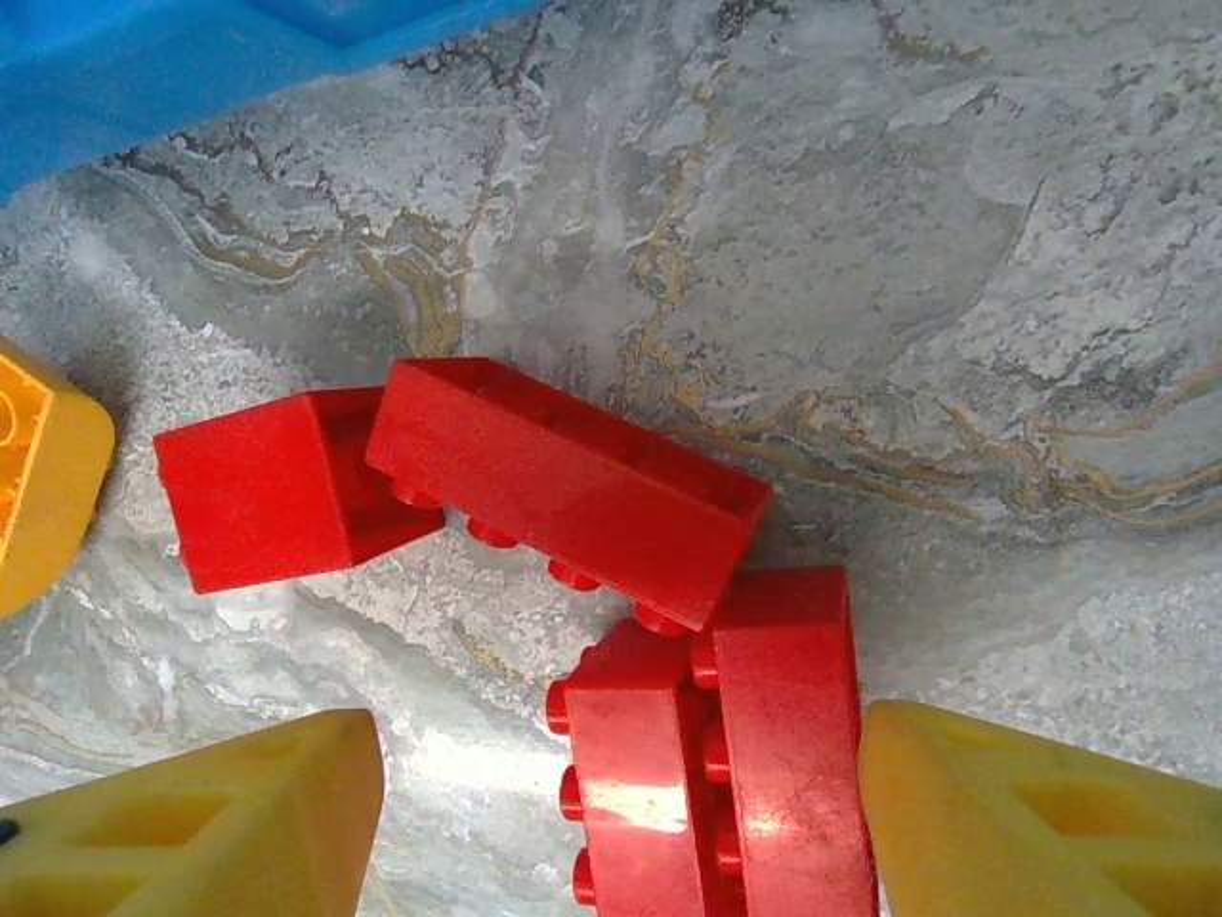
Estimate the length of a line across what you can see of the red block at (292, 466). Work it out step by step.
Real span ≈ 3.1 cm
Endpoints: (274, 402), (322, 571)
Span in the image = √((322 - 274)² + (571 - 402)²) = 176 px
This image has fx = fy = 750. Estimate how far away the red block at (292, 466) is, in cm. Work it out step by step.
Depth = focal length × real span / span in the image = 750 × 3.1 / 176 = 13.2 cm
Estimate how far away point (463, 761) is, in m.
0.166
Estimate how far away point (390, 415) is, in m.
0.124
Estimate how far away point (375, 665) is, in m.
0.170
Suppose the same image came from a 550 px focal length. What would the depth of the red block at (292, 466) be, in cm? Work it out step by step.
Depth = focal length × real span / span in the image = 550 × 3.1 / 176 = 9.7 cm
